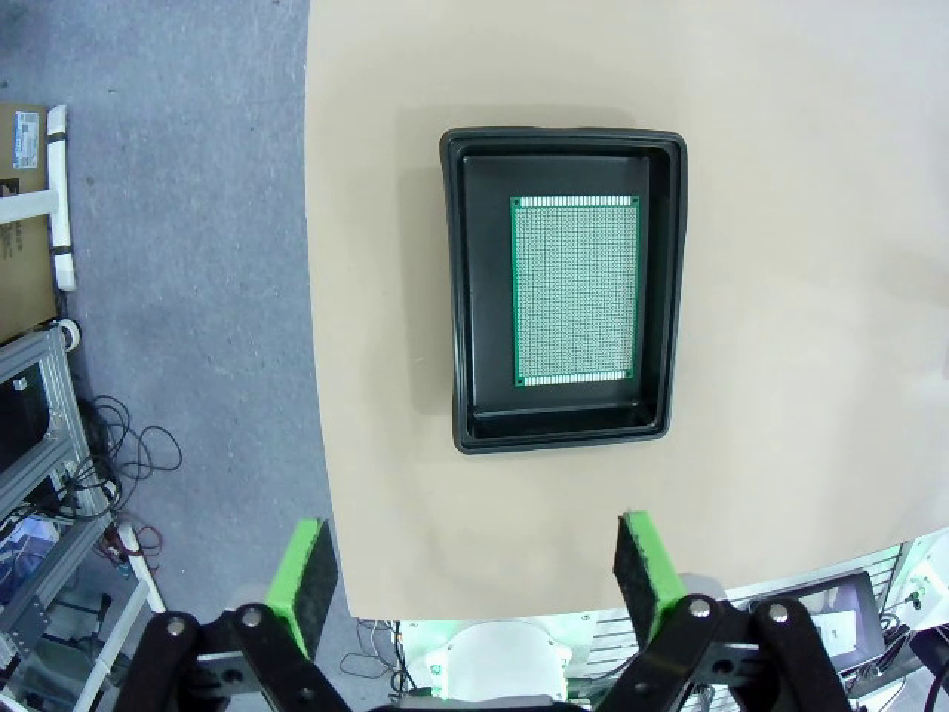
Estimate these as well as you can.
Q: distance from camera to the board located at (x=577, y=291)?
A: 32.5 cm
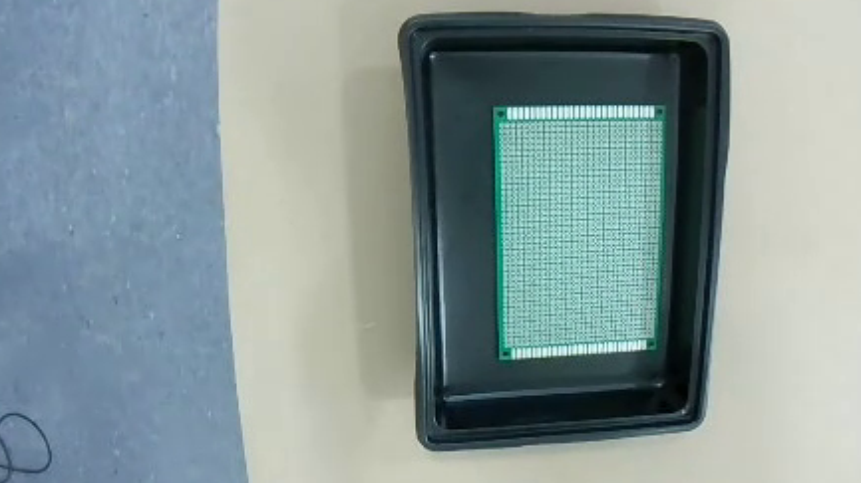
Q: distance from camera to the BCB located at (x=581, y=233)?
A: 32.5 cm
